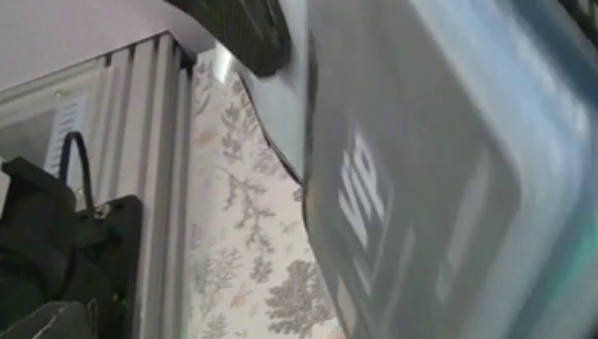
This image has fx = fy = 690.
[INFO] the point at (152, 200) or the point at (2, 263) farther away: The point at (152, 200)
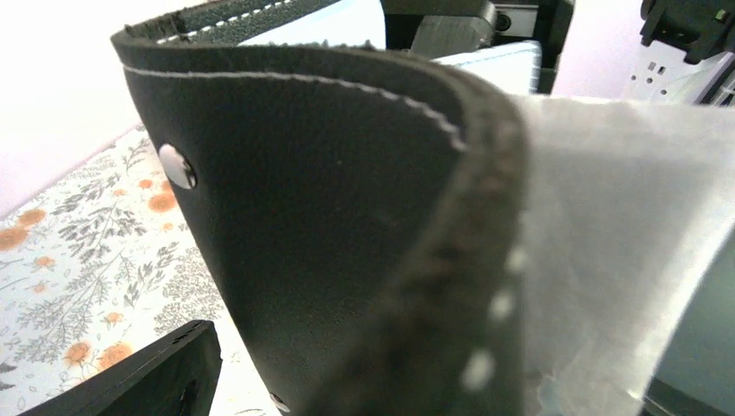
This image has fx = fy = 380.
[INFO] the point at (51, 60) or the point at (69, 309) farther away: The point at (51, 60)
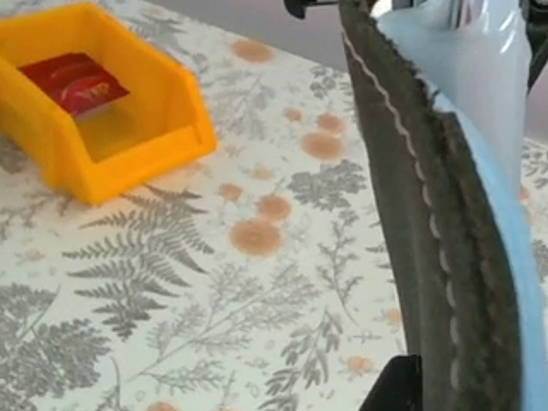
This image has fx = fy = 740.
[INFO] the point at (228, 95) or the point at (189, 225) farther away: The point at (228, 95)
